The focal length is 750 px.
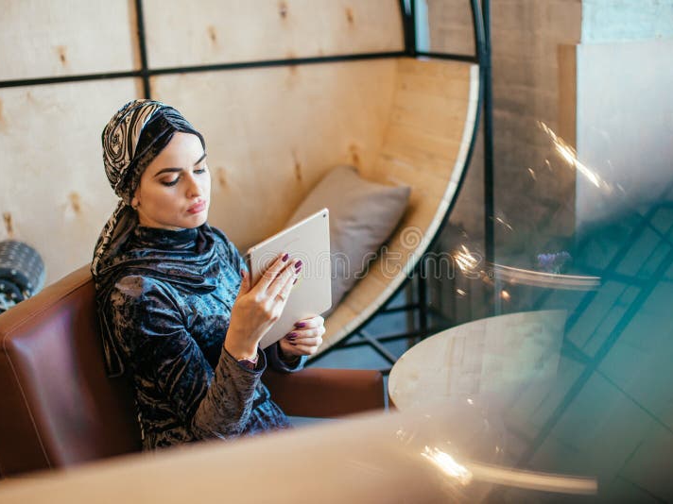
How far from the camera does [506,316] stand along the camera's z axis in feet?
1.99

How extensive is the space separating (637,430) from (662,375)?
32mm

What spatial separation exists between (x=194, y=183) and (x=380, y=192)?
106 centimetres

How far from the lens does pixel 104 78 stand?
217 cm

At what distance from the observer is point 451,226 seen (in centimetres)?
201

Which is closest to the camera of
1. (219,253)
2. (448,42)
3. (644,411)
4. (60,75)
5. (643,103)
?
(644,411)

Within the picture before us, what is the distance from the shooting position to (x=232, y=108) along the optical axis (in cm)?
233

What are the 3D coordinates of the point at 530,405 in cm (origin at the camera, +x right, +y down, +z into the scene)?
(10, 8, 39)

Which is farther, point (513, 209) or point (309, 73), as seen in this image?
point (309, 73)

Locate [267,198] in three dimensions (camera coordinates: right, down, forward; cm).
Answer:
(-22, -17, 244)

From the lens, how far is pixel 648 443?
1.13 ft

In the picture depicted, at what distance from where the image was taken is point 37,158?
2138 millimetres

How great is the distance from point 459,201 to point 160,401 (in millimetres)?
1260

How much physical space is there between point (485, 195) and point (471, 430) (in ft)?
5.51

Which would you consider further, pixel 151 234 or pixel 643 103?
pixel 151 234

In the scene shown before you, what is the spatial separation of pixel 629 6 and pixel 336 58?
5.06 ft

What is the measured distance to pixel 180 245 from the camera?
1.18 metres

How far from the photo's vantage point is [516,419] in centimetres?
39

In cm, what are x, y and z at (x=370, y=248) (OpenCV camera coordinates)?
(10, -1, 216)

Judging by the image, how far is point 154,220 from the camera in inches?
45.9

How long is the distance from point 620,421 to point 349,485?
156 millimetres

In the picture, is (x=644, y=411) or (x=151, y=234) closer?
(x=644, y=411)

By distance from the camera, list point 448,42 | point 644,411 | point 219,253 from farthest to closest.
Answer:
point 448,42 → point 219,253 → point 644,411
